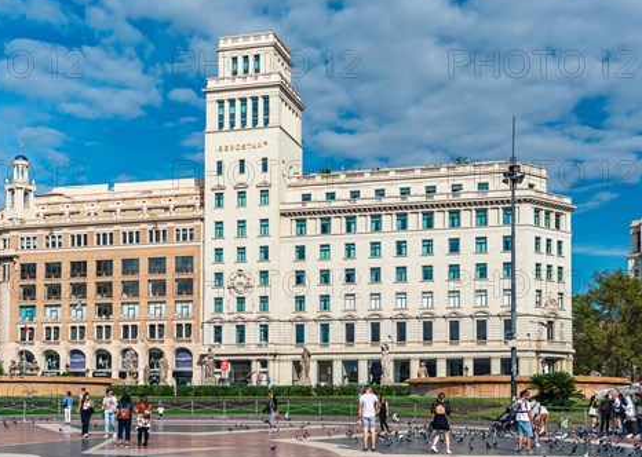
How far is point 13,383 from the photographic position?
7295 centimetres

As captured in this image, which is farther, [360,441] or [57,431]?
[57,431]

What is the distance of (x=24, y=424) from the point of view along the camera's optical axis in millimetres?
43811

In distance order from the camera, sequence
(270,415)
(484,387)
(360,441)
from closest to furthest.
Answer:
(360,441) < (270,415) < (484,387)

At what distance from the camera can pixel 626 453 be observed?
85.0 ft

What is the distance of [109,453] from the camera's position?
85.6 feet

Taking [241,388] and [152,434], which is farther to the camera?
[241,388]

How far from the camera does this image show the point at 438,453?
25806 mm

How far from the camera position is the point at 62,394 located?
73.1 meters

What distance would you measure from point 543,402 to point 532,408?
2156 centimetres

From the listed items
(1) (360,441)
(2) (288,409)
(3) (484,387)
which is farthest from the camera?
(3) (484,387)

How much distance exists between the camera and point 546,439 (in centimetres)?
3098

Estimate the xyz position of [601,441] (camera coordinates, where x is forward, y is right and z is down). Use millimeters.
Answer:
(27561, 8719, 6626)

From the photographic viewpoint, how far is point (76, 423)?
45.3 meters

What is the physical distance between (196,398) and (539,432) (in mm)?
35054

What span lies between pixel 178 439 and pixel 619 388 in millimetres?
18676

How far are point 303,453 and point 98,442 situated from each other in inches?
337

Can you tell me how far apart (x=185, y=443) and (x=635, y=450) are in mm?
14396

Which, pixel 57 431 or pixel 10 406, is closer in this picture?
pixel 57 431

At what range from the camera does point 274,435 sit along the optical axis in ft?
114

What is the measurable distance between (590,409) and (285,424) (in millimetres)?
14773

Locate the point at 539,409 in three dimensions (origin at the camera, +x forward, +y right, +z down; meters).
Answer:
(29.95, 7.39, 6.14)

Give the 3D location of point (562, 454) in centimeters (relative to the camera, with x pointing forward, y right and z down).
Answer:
(2577, 704, 660)
